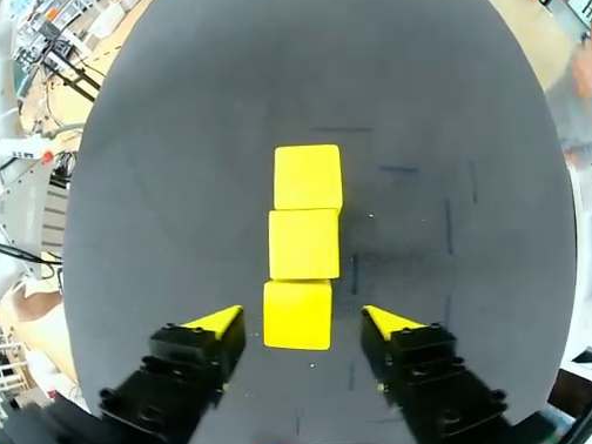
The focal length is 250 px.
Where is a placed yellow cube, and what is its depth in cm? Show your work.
Pixel: (302, 237)
Edge pixels: (269, 244), (337, 244)
Span in pixels = 337 - 269 = 68 px
Physical span ≈ 2.9 cm
Depth = focal length × physical span / span in pixels = 250 × 2.9 / 68 = 10.7 cm
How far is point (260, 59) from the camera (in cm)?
22.2
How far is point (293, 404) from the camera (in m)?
0.18
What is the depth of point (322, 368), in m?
0.18
